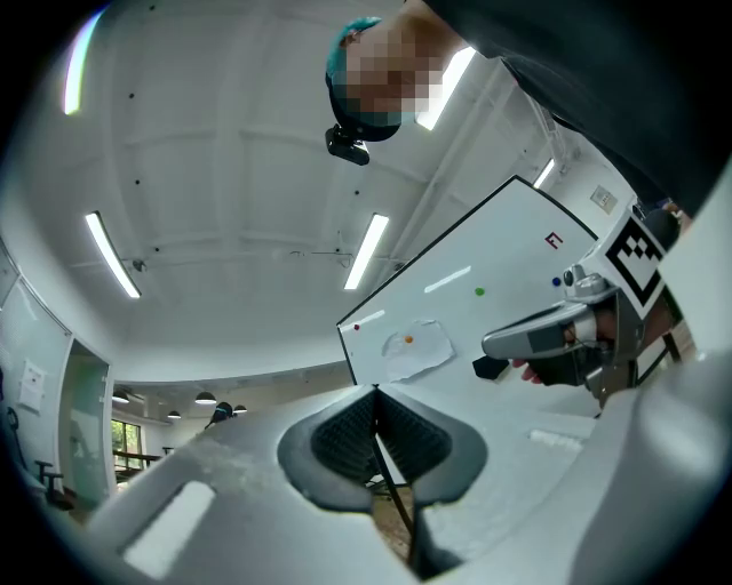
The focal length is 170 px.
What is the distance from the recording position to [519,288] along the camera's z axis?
482mm

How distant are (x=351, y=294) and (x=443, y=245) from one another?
11.236ft

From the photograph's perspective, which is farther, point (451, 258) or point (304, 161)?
point (304, 161)

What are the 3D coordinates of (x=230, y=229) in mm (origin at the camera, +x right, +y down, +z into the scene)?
(-2093, -1000, 2070)

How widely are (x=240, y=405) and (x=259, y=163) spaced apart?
6.316m

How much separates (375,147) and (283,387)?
6.721 m

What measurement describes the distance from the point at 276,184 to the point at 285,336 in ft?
8.720

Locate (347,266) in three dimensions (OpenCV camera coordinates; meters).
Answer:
(-0.353, -0.435, 2.540)

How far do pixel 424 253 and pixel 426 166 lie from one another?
94.51 inches

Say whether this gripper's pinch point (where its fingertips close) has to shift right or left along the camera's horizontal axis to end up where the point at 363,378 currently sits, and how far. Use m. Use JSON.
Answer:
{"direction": "left", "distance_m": 0.046}

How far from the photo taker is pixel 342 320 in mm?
1001

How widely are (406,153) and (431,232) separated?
59.75 inches

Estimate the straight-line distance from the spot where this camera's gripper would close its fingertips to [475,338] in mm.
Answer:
569

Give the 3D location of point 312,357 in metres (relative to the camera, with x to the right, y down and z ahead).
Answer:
(-1.142, 1.210, 3.207)

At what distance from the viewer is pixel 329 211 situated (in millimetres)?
2429

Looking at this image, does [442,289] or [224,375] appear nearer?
[442,289]

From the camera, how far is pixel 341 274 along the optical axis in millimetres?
3487

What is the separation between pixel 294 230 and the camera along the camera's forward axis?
2515mm

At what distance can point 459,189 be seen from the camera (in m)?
2.540

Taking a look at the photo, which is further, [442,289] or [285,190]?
[285,190]

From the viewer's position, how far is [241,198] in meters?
1.846

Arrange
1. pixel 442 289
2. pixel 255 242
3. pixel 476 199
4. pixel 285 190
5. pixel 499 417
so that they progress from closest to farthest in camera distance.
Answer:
1. pixel 499 417
2. pixel 442 289
3. pixel 285 190
4. pixel 255 242
5. pixel 476 199

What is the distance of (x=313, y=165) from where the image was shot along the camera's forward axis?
1.890m

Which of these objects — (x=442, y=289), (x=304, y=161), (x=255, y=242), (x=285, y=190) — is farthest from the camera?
(x=255, y=242)

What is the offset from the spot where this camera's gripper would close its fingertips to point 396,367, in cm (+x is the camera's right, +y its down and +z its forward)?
(9.9, 24.8, 58.2)

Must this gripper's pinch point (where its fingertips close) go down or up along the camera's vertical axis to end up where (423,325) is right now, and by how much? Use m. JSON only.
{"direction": "down", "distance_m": 0.065}

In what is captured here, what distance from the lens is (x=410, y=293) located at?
0.760m
